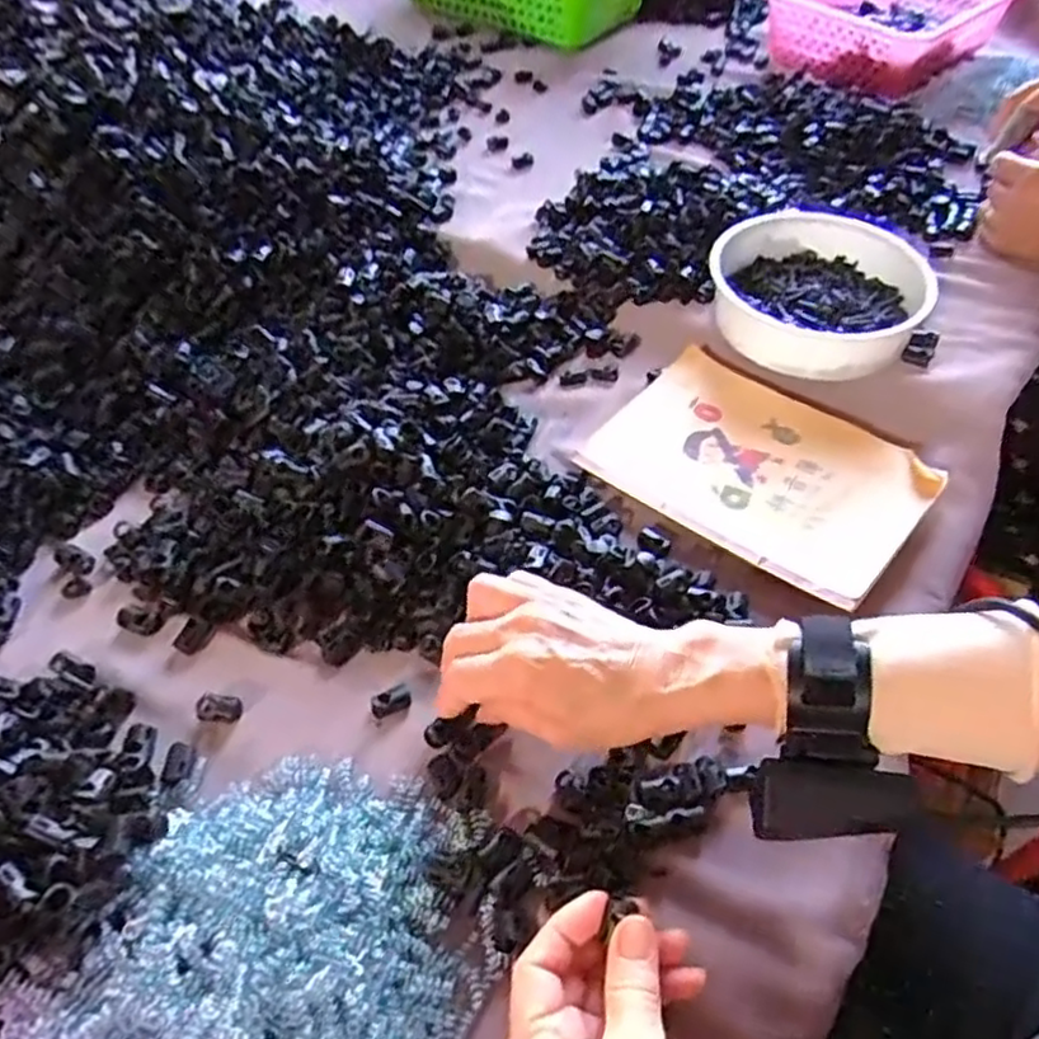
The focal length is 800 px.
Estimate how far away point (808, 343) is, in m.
0.586
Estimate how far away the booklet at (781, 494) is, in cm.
52.8
